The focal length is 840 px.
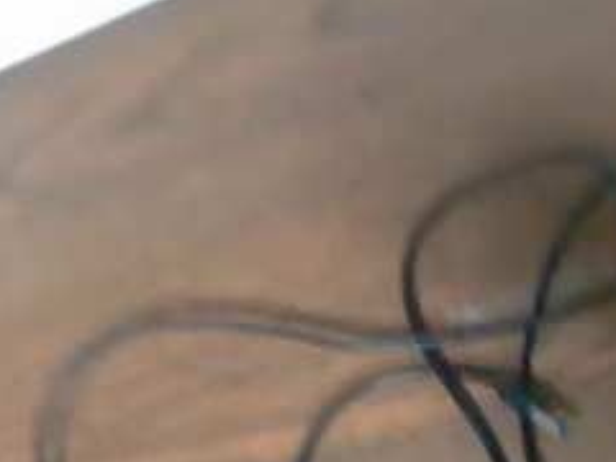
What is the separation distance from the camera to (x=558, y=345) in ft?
1.236

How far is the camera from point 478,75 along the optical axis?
1.496 ft

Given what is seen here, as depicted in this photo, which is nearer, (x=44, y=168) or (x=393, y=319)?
(x=393, y=319)

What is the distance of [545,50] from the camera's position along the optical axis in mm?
450

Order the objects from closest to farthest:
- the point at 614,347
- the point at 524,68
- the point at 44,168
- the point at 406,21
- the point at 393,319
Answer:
the point at 614,347
the point at 393,319
the point at 524,68
the point at 406,21
the point at 44,168

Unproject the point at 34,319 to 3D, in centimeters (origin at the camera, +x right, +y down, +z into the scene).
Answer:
(-15.7, 5.1, 48.2)

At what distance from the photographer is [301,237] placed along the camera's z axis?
1.466 feet

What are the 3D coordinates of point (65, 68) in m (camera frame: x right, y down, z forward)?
(-0.167, -0.112, 0.571)

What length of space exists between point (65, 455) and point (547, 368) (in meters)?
0.247

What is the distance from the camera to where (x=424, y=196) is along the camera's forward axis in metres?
0.434

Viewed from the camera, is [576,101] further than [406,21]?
No

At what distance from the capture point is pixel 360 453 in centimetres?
38.5

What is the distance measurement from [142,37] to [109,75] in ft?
0.114

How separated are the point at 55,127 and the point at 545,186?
1.043ft

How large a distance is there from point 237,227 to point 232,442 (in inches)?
4.70

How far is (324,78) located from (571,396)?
232mm

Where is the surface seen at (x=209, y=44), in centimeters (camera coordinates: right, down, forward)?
(-6.4, -12.0, 53.5)

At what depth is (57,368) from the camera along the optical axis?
461 mm

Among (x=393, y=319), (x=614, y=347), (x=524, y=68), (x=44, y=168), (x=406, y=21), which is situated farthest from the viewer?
(x=44, y=168)

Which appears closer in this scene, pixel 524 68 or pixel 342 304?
pixel 342 304

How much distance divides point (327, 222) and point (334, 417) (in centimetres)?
10.5

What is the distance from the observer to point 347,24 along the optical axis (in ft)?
1.657

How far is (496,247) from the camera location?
40.8cm
